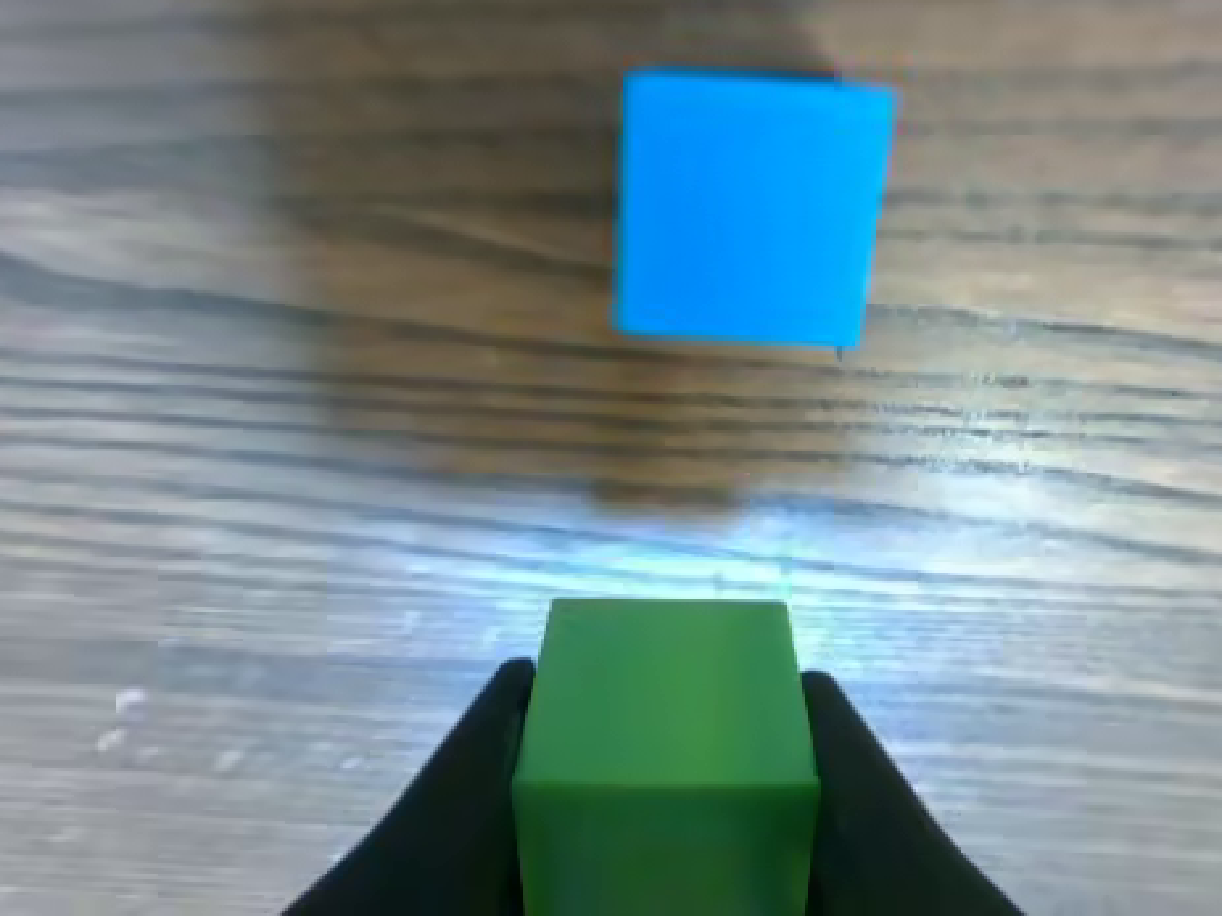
(1) The green cube @ (666, 782) — depth?
a: 13 inches
b: 26 inches
c: 3 inches
d: 6 inches
Solution: c: 3 inches
(2) width of the blue cube @ (750, 207)? No need to be exact.
Solution: 1 inch
(3) Which one is more in the foreground, the blue cube @ (750, 207) or the table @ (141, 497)?
a: the table
b: the blue cube
Solution: b: the blue cube
